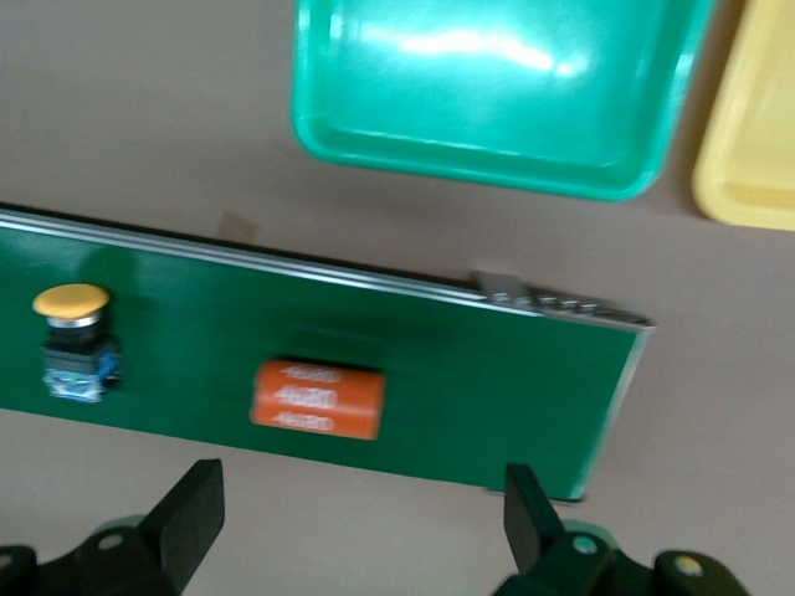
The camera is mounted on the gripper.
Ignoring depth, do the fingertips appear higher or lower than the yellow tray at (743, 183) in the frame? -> lower
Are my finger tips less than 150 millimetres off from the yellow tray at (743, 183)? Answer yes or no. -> no
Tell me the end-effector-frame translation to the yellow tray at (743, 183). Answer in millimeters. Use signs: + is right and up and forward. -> [+261, +123, +195]
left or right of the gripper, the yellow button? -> left
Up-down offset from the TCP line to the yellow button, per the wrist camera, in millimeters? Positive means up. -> +41
